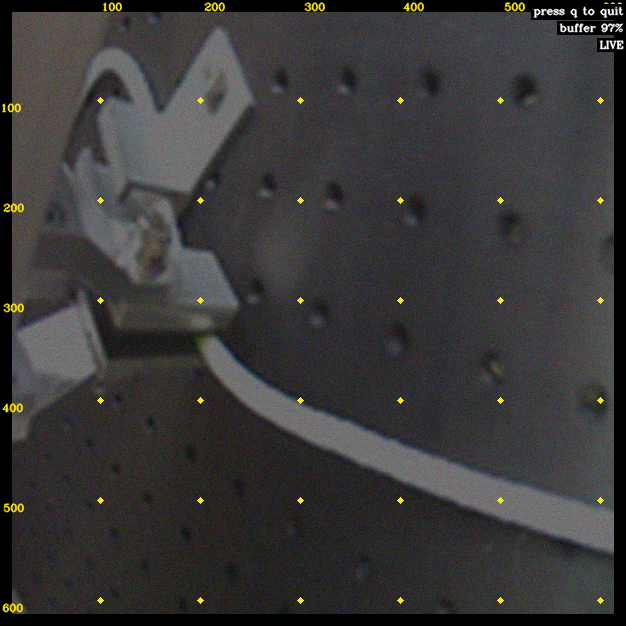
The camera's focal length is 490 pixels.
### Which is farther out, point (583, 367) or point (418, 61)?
point (418, 61)

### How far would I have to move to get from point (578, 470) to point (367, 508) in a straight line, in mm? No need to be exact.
56

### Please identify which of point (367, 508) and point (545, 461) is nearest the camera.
point (545, 461)

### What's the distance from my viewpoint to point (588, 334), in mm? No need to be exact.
95

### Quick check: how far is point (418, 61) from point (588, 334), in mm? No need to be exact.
64

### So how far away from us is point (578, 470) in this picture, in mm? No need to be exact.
96

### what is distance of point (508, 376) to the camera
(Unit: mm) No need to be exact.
106

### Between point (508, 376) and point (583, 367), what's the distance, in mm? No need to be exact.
17

